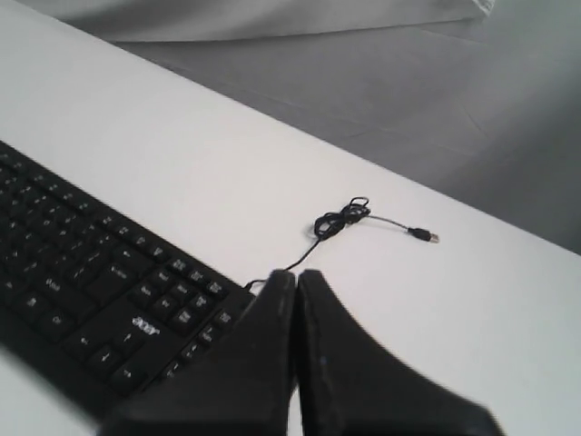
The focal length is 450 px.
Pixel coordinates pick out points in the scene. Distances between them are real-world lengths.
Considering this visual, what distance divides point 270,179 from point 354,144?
0.513 metres

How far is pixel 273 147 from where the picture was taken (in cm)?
63.2

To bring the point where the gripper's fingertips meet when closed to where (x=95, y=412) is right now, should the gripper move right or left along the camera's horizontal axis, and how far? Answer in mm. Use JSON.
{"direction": "left", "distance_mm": 121}

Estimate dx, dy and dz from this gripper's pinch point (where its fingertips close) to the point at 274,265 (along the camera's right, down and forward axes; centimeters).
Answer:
(-1.7, 3.2, 32.0)

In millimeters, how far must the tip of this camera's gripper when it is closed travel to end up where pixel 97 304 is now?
258

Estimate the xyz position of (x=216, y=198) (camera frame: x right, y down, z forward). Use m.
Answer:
(-0.083, -0.001, 0.504)

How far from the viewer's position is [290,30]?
963 millimetres

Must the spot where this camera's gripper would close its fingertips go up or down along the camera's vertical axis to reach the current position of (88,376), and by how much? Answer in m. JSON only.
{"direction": "down", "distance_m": 0.080}

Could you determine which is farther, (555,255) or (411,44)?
(411,44)

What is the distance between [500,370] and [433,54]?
2.172 ft

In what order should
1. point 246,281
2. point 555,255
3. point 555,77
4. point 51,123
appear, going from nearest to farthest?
point 246,281 → point 51,123 → point 555,255 → point 555,77

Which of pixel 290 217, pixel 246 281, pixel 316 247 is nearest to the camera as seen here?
pixel 246 281

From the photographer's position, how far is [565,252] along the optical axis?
605 millimetres

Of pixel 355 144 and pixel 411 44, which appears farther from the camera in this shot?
pixel 355 144

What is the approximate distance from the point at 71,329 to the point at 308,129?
819 mm

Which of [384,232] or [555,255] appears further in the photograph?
[555,255]

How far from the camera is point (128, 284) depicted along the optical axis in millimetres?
350

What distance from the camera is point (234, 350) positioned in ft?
0.245

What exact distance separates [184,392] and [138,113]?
604mm

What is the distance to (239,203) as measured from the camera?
50.6 centimetres

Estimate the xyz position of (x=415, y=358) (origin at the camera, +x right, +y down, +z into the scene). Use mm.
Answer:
(110, 139, 394)

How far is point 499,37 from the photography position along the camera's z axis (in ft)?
2.750

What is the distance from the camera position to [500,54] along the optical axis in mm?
848

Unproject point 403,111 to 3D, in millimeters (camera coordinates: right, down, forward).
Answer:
(243, -188, 961)

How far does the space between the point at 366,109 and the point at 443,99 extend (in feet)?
0.528

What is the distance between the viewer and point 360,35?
3.031 feet

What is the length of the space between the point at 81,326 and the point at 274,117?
32.55 inches
